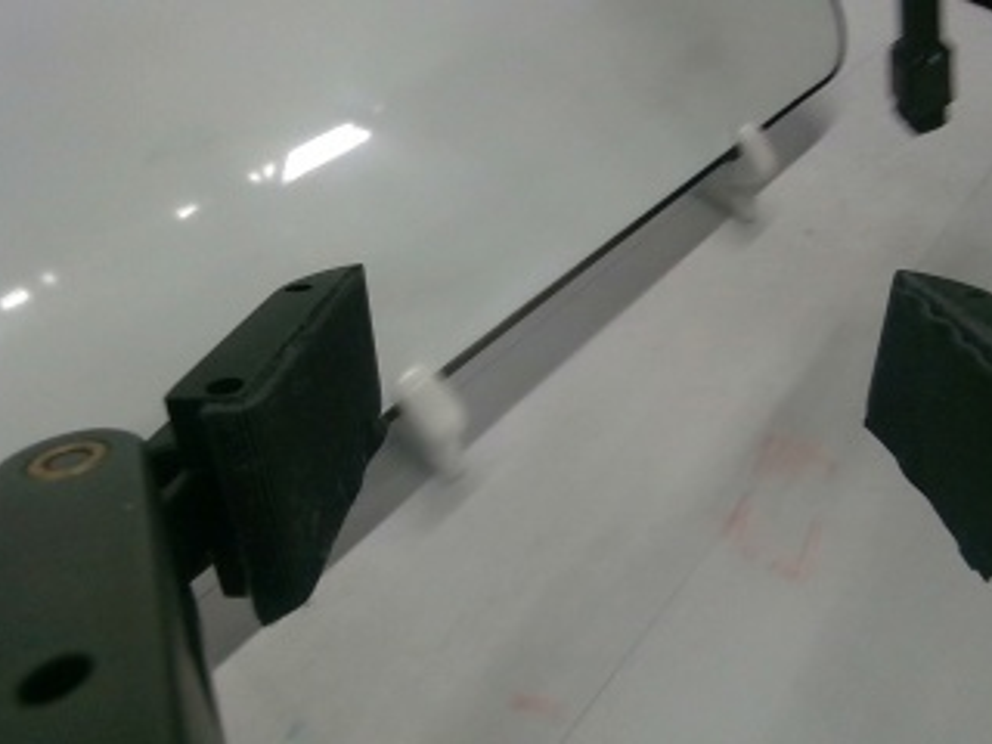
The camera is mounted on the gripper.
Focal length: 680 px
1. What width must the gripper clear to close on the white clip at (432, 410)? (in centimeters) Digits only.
1.7
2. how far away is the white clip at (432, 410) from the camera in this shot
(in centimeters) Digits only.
17.6
